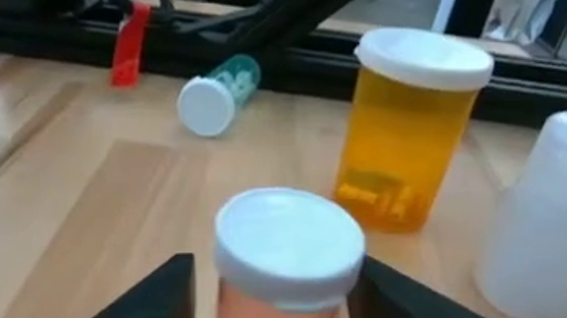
Q: Is the camera more than 2000 mm away from point (543, 30)?
A. No
B. Yes
A: B
Q: From this vantage point, how far off is point (31, 211)?
A. 342 mm
B. 91 mm
C. 662 mm
D. 177 mm
A: D
Q: Tell me the distance from the camera to point (116, 315).
A. 37 mm
B. 10 mm
C. 19 mm
D. 73 mm
A: D
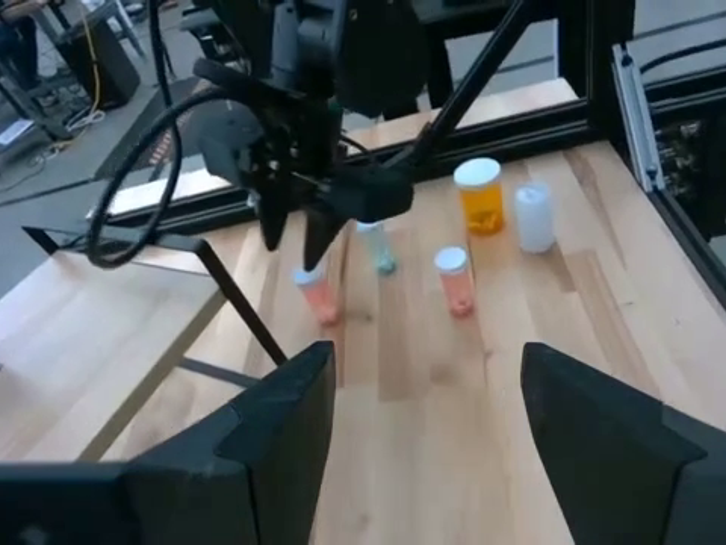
Q: Is the camera more than 200 mm away from point (313, 62)?
A. No
B. Yes
A: B
Q: From this vantage point, how far off is point (369, 126)?
A. 396 mm
B. 1317 mm
C. 722 mm
A: C
Q: Tell me the distance from the camera to point (106, 144).
A. 5237 mm
B. 8356 mm
C. 13332 mm
D. 3283 mm
A: D
